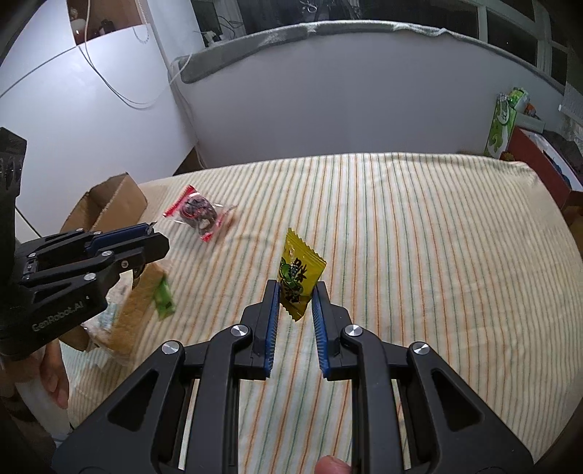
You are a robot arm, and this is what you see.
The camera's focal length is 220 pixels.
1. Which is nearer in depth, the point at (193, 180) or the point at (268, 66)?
the point at (193, 180)
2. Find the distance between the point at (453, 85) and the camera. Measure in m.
0.451 metres
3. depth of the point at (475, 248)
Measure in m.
0.158 metres
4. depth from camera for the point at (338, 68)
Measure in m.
0.504 metres
